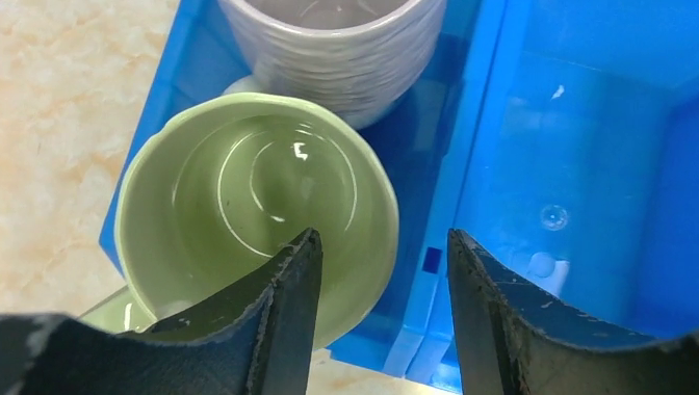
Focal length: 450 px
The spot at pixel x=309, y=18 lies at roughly 24 centimeters from the camera.
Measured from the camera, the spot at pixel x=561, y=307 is 8 centimeters away.
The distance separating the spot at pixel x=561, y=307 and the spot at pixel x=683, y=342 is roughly 5 centimeters.
